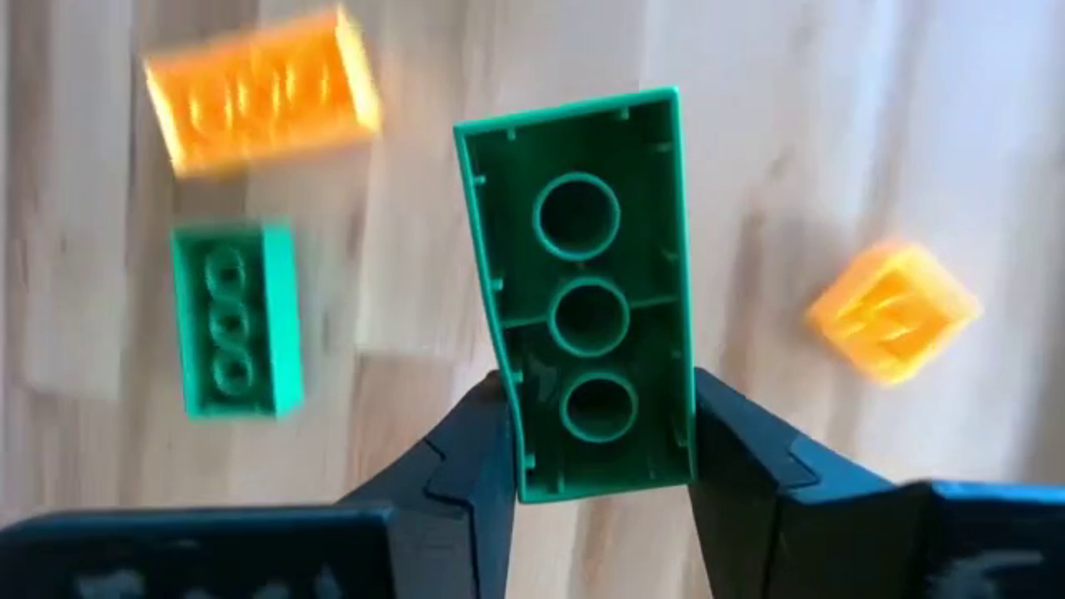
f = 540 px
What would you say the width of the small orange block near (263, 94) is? roughly 37 mm
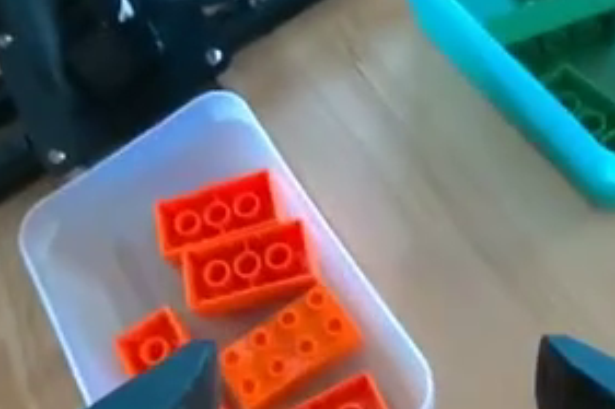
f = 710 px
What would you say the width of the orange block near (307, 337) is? roughly 34 mm
